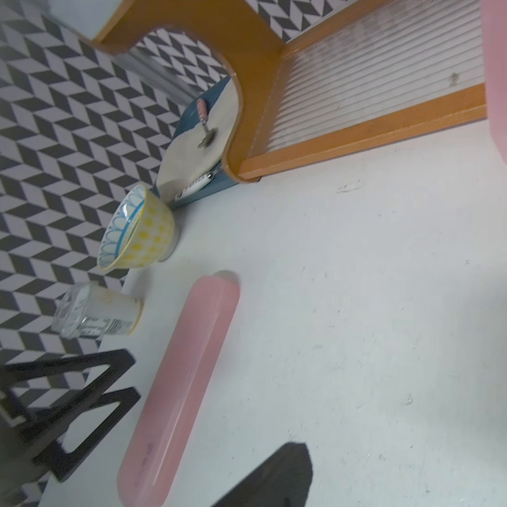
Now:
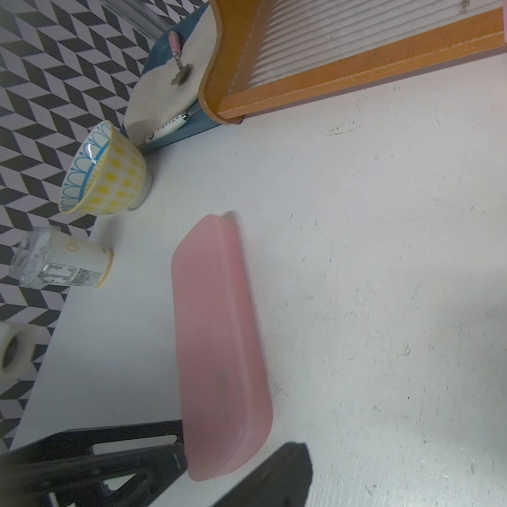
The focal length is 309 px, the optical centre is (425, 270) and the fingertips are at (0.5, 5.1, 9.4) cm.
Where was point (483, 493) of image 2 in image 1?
out of view
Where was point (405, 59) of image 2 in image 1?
[403, 128]
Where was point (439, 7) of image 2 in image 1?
[431, 80]
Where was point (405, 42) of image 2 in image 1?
[403, 112]
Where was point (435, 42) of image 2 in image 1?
[429, 112]
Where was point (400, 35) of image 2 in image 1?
[398, 105]
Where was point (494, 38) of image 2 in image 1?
[480, 110]
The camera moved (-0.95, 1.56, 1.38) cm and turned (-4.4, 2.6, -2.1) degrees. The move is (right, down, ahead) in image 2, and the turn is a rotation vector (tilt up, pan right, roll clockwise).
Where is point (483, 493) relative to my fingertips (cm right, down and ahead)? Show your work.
Match in image 1: out of view, so can't triangulate
Estimated depth ≈ 14.5 cm
Right of the camera ≈ 2.7 cm
Down from the camera ≈ 9.8 cm
From the fingertips = (right, down, depth) - fingertips = (2.7, 9.8, 14.5) - (0.5, 5.1, 9.4) = (2.2, 4.7, 5.1) cm
Is that point where the fingertips would close? no
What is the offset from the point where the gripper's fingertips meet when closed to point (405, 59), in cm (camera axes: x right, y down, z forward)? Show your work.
Match in image 1: (403, 128)
Lens distortion: small, but non-square pixels can throw off triangulation
Estimated depth ≈ 20.7 cm
Right of the camera ≈ -1.3 cm
Down from the camera ≈ -13.2 cm
From the fingertips = (right, down, depth) - fingertips = (-1.3, -13.2, 20.7) - (0.5, 5.1, 9.4) = (-1.8, -18.3, 11.3) cm
Is that point where the fingertips would close? no
